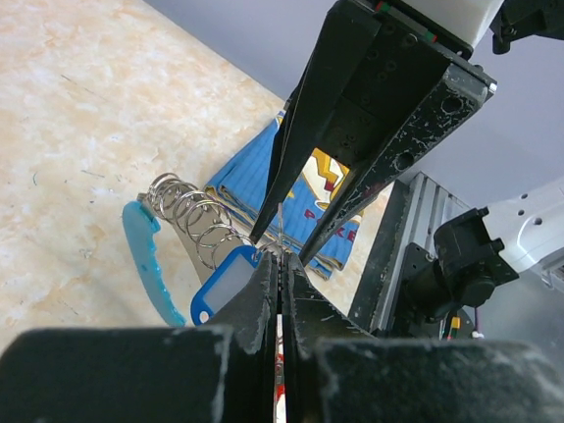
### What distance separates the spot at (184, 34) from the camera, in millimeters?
682

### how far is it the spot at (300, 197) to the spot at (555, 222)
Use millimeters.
289

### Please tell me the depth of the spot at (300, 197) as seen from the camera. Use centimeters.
52.8

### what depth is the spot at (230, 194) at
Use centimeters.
45.7

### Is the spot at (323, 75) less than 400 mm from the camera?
Yes

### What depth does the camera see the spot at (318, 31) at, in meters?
0.673

